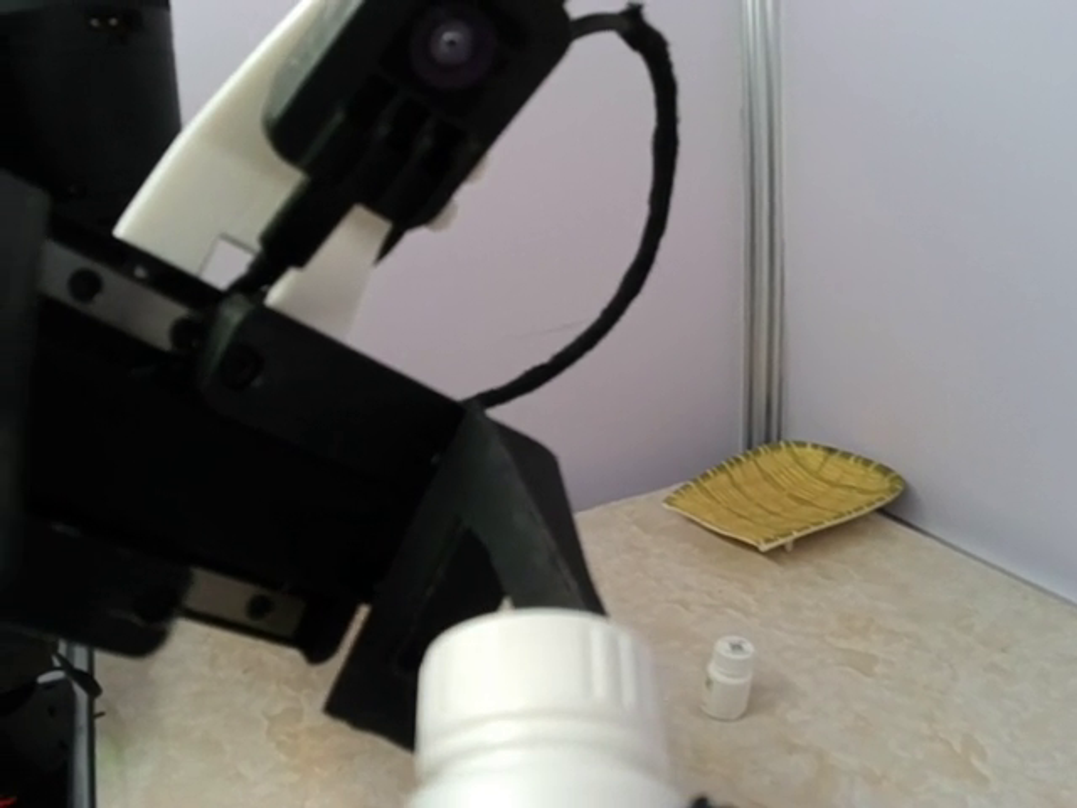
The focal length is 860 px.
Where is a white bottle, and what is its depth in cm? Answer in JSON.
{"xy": [541, 716], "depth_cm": 8.5}
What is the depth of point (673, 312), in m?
0.906
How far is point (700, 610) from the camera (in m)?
0.661
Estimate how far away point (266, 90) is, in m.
0.145
